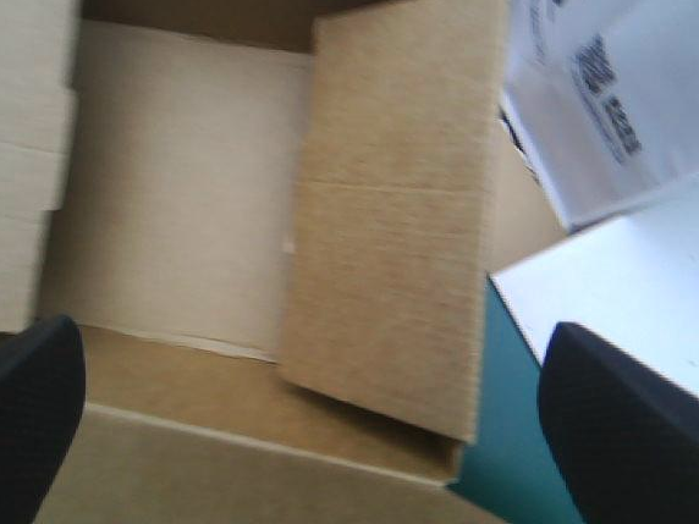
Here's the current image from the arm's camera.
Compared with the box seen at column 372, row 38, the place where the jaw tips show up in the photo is lower.
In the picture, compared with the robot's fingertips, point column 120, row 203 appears higher.
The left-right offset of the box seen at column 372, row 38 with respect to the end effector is 2.8 cm to the right.
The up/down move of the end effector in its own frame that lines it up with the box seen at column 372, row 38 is 4.6 cm up.
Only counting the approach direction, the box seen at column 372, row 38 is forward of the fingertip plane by 18.2 cm.
